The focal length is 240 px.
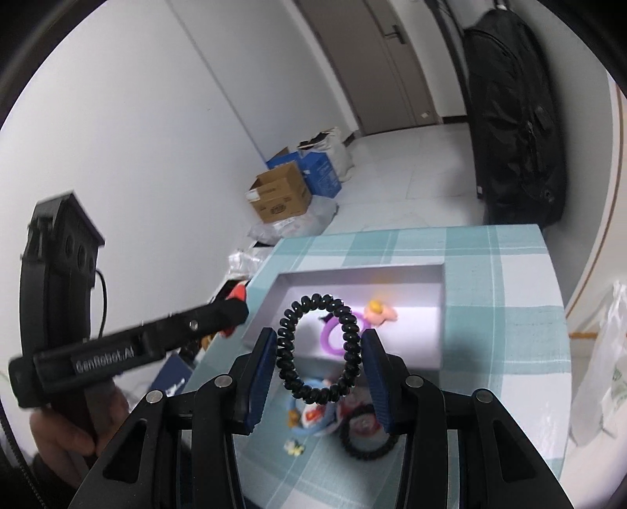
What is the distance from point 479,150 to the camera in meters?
0.413

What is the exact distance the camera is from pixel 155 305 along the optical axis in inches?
33.19

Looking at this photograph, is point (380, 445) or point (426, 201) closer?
point (380, 445)

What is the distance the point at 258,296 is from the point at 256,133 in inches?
49.55

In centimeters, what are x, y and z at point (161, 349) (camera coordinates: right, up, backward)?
(-7.1, -3.4, -8.6)

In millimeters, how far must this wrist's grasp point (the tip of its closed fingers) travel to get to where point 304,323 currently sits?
163

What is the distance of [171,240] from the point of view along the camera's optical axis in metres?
0.901

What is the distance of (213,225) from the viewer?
1.075m

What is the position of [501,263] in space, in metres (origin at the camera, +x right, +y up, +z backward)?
(0.206, 0.010, -0.222)

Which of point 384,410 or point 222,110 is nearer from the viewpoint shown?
point 384,410

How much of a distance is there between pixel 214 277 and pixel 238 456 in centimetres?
102.0

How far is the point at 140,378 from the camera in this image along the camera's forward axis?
2.432 ft

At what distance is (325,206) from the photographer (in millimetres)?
1231

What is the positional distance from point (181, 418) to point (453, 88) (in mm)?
2494

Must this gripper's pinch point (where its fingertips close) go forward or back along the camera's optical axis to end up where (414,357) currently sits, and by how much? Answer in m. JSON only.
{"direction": "forward", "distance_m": 0.070}

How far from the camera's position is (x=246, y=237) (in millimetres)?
1244

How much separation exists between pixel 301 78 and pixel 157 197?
1548 mm

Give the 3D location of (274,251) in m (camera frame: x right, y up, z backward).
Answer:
(-0.086, 0.036, -0.438)

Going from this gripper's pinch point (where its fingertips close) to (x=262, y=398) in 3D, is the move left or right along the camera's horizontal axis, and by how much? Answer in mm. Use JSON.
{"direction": "left", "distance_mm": 23}

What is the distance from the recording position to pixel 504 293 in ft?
0.644

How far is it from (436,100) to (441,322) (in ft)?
7.713

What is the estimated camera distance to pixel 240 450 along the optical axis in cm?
19.1

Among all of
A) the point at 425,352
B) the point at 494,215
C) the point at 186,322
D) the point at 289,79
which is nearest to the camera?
the point at 186,322

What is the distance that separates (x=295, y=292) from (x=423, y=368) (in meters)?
0.190

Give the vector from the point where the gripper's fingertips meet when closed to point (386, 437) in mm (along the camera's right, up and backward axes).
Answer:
(52, -99, -30)

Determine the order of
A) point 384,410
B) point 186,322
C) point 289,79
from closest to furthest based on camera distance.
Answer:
point 384,410, point 186,322, point 289,79

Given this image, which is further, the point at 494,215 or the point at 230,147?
the point at 230,147
